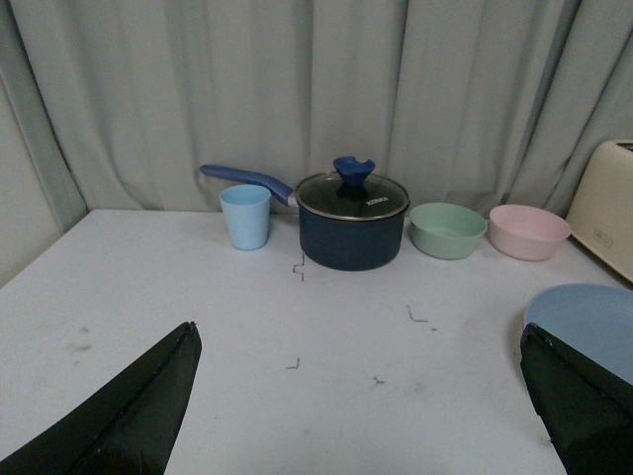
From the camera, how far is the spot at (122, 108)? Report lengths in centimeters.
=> About 60.9 cm.
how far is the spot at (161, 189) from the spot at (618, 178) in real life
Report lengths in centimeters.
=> About 72.3 cm.
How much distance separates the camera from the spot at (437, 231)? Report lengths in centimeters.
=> About 67.7 cm.
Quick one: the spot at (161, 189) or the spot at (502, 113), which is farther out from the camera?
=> The spot at (161, 189).
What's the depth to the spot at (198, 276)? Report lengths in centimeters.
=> About 56.4 cm.
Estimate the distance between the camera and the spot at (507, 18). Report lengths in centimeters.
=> About 52.7 cm.
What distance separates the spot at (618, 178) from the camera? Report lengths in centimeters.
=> About 56.6 cm.
